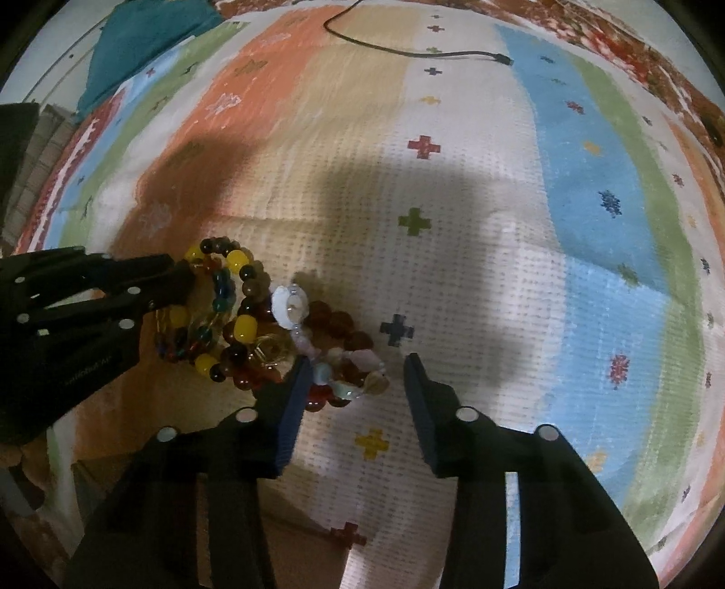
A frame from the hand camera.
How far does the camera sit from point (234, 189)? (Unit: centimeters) The camera is 16.1 cm from point (234, 189).
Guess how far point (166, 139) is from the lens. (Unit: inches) The depth is 7.4 in.
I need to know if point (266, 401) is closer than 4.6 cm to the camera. nope
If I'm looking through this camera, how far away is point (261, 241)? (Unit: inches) Approximately 5.8 in.
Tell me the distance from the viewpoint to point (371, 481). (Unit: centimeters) 11.2 cm.
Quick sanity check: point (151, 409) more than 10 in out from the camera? nope
